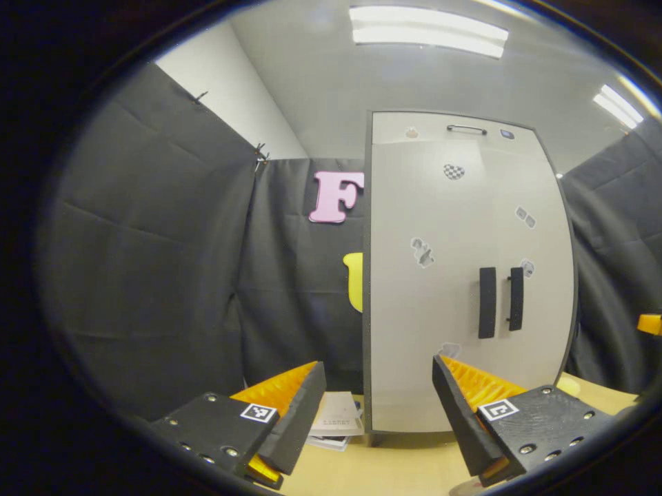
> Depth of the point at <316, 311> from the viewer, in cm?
93.7 cm
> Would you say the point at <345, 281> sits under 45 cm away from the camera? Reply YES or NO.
NO
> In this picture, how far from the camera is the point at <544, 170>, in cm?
36.2 cm
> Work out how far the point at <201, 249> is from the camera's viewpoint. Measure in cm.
79.5 cm
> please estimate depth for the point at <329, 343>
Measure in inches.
35.3 in
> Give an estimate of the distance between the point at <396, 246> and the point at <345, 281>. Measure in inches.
22.1 in
